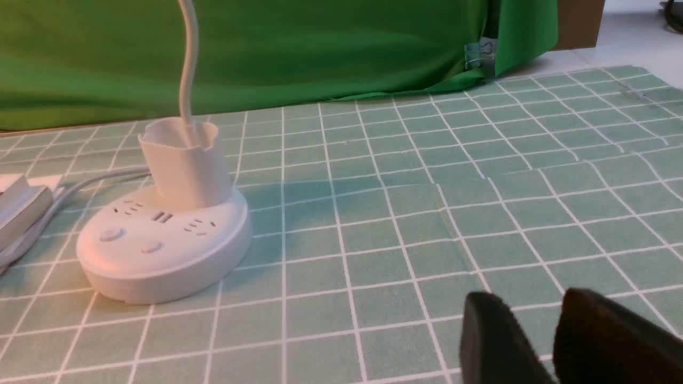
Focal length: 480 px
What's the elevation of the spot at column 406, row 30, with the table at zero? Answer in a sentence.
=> It's 2.9 in up.
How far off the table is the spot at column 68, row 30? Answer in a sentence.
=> It's 4.7 in up.
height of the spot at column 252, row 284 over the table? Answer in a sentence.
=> Its height is 0.0 in.
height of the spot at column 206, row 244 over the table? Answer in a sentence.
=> It's 1.1 in up.
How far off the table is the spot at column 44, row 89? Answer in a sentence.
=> Its height is 2.4 in.
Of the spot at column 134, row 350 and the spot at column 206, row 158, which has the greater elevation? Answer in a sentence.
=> It's the spot at column 206, row 158.
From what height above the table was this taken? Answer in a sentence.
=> It's 10.0 in up.
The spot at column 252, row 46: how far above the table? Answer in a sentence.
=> Its height is 2.9 in.
